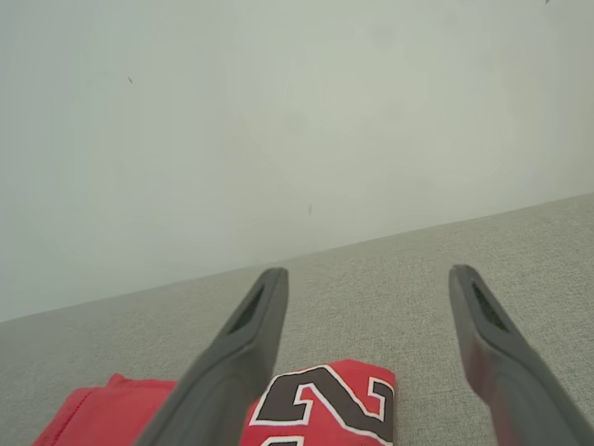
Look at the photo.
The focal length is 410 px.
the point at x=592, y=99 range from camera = 486 mm
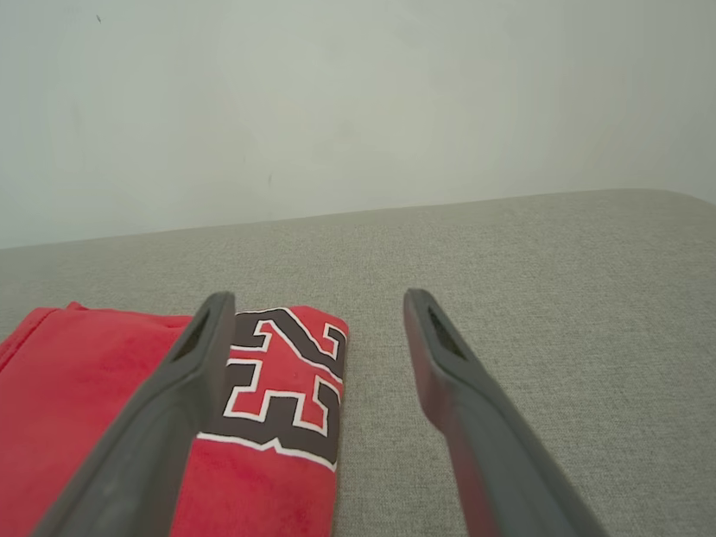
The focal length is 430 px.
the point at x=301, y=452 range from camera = 182 mm
